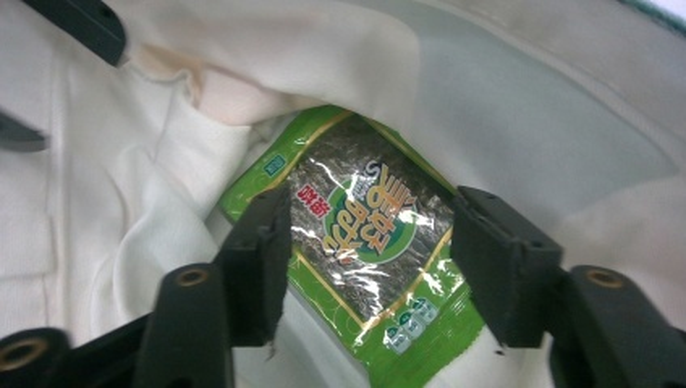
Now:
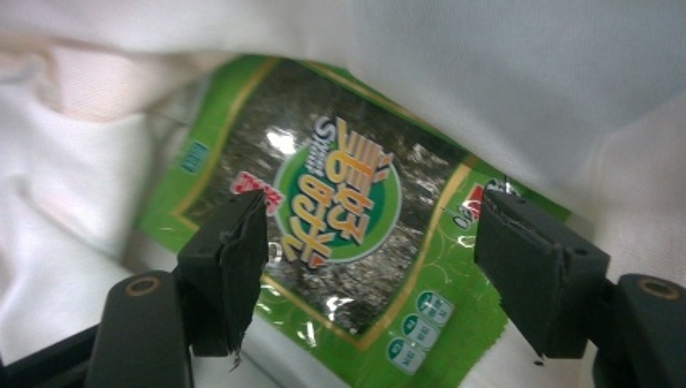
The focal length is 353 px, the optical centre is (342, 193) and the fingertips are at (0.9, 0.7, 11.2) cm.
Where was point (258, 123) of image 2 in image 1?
[326, 153]
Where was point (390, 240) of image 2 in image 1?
[402, 257]
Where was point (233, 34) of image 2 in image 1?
[333, 92]
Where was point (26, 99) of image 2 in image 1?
[177, 96]
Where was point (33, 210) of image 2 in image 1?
[158, 172]
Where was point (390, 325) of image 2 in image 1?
[390, 316]
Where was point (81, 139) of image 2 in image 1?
[208, 133]
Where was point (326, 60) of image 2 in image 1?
[385, 123]
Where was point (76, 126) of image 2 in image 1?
[208, 123]
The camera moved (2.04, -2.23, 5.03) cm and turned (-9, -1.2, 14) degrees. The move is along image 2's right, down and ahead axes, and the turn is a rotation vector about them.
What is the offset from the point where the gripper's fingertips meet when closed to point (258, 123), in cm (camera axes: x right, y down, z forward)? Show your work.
Match in image 1: (326, 153)
Lens distortion: small
Without the rotation = (326, 153) rotated by (9, 1.2, -14) degrees = (317, 100)
Shift in x = 317 − 258 = 59 px
Pixels from centre = 317 − 342 = -25 px
Depth = (focal length × move right − pixels from centre × move ahead) ÷ shift = (353 × 2.04 − (-25) × 5.03) ÷ 59 = (720.12 − (-125.75)) ÷ 59 = 845.87 ÷ 59 = 14.3 cm
Right of the camera = (x − centre x) × depth ÷ focal length = (258 − 342) × 14.3 ÷ 353 = -3.4 cm
Down from the camera = (y − centre y) × depth ÷ focal length = (123 − 193) × 14.3 ÷ 353 = -2.8 cm
Offset = (right, down, depth) − fingertips = (-3.4, -2.8, 14.3) − (0.9, 0.7, 11.2) = (-4.3, -3.5, 3.1) cm
Would closing now pinch that exact spot? no
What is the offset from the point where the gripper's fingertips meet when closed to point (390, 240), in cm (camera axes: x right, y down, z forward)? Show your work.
Match in image 1: (402, 257)
Lens distortion: small
Without the rotation = (402, 257) rotated by (9, 1.2, -14) degrees = (416, 184)
Shift in y = 184 − 240 = -56 px
Pixels from centre = 184 − 193 = -9 px
Depth = (focal length × move down − pixels from centre × move ahead) ÷ shift = (353 × (-2.23) − (-9) × 5.03) ÷ (-56) = (-787.19 − (-45.27)) ÷ (-56) = -741.92 ÷ (-56) = 13.2 cm
Right of the camera = (x − centre x) × depth ÷ focal length = (390 − 342) × 13.2 ÷ 353 = 1.8 cm
Down from the camera = (y − centre y) × depth ÷ focal length = (240 − 193) × 13.2 ÷ 353 = 1.8 cm
Offset = (right, down, depth) − fingertips = (1.8, 1.8, 13.2) − (0.9, 0.7, 11.2) = (0.9, 1.1, 2.0) cm
Would closing now pinch that exact spot? no
